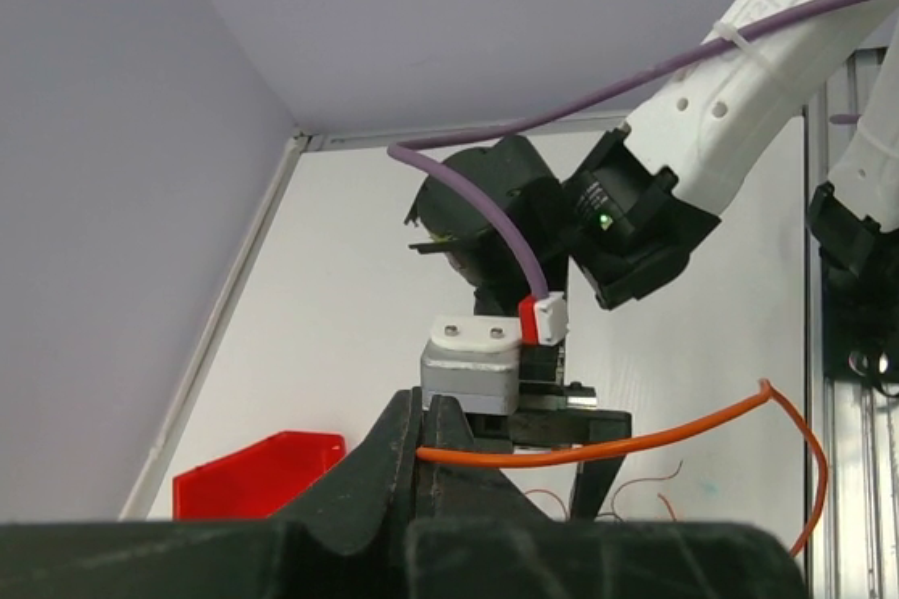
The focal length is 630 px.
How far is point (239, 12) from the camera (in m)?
0.87
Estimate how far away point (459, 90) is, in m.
0.90
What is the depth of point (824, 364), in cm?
58.0
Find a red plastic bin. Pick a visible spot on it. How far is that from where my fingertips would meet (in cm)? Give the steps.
Where the fingertips would meet: pixel (427, 403), depth ≈ 14.9 cm
Red plastic bin: pixel (256, 479), depth ≈ 70.0 cm
Forward = object depth − fingertip depth = 70.0 − 14.9 = 55.1 cm
Right of the fingertips ≈ -21.2 cm
Down from the fingertips ≈ 14.5 cm
Distance = √(forward² + right² + down²) = √(55.1² + (-21.2)² + 14.5²) = 60.8 cm
